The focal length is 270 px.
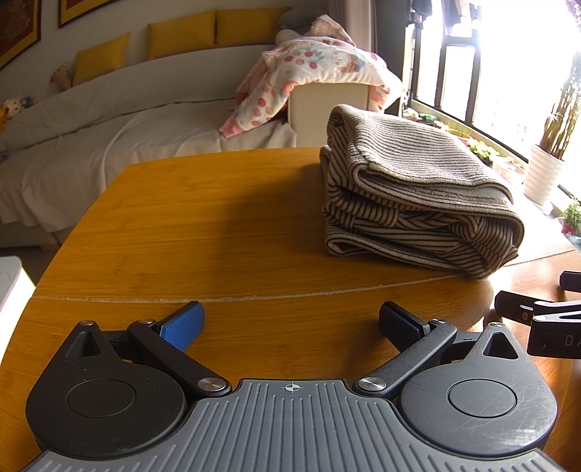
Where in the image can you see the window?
[508, 61]

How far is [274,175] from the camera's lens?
0.995 ft

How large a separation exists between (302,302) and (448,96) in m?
3.533

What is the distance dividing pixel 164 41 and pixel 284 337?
5.253 feet

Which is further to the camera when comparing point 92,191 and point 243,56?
point 243,56

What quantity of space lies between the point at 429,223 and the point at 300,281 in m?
0.097

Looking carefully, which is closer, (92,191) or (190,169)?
(190,169)

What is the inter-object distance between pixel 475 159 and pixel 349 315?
17.0cm

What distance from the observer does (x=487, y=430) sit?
0.035m

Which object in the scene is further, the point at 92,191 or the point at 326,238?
the point at 92,191

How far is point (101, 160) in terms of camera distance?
707mm

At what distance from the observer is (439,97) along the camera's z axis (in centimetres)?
269.5

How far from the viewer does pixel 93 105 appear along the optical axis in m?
1.099

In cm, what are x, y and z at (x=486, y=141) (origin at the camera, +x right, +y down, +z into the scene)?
(186.1, -94.9, 197.4)

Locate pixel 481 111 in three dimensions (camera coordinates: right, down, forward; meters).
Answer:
(1.972, -1.343, 2.065)

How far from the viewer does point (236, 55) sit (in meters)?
1.102

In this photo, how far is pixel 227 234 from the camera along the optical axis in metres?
0.219

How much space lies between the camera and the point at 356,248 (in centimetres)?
19.4
